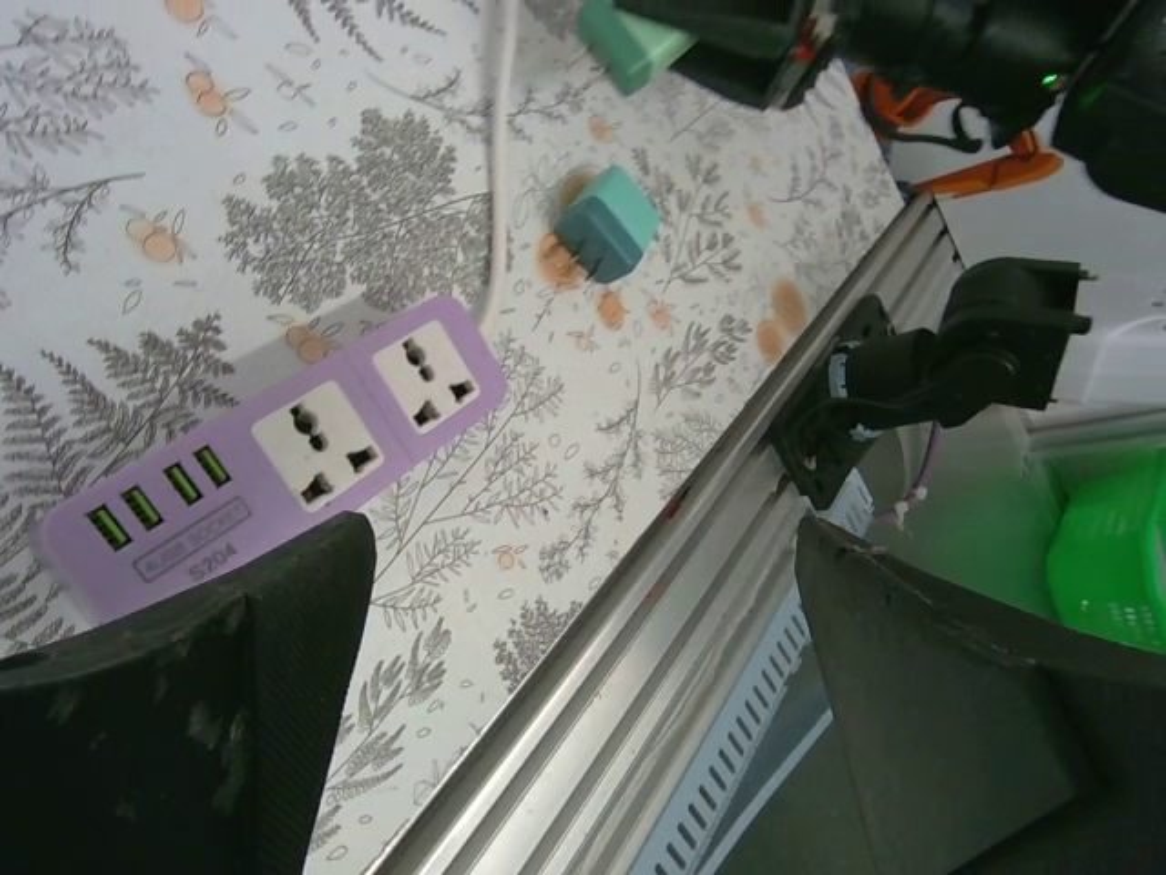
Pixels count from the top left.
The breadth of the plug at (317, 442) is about 1.3 in.
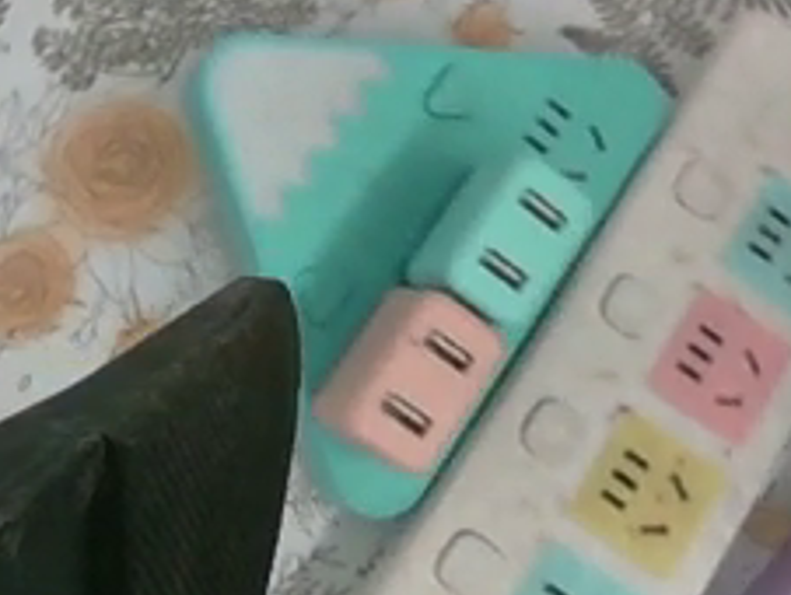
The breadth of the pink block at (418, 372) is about 1.3 in.
